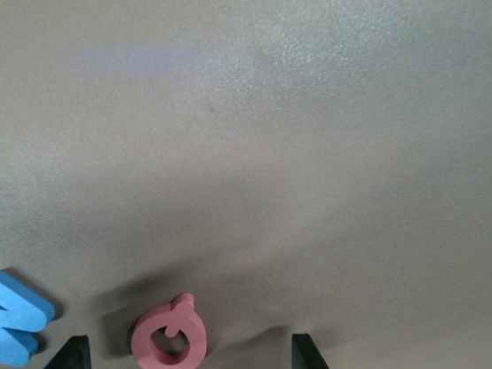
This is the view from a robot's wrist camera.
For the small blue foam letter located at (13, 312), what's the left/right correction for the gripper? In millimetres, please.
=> left 75 millimetres
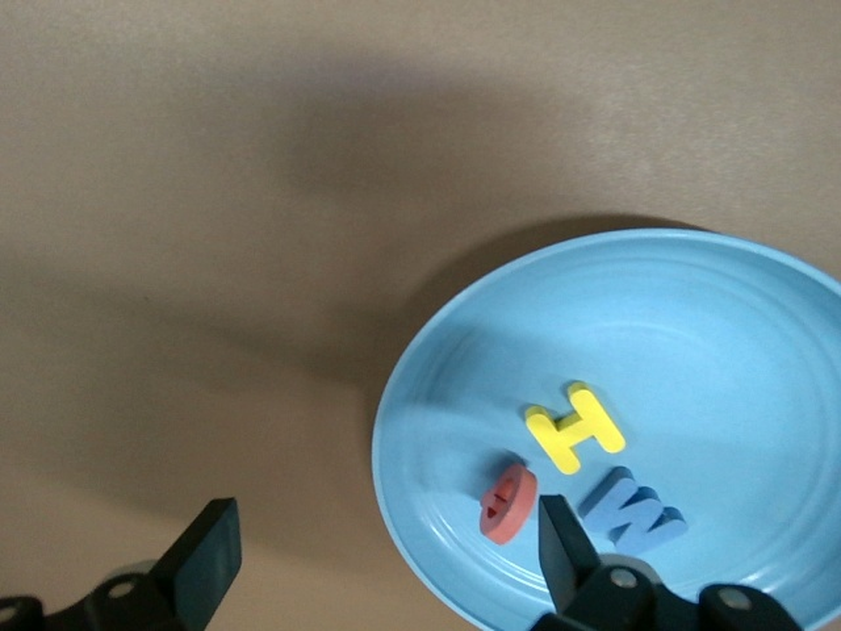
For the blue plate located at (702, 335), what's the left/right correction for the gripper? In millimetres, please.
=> right 115 millimetres
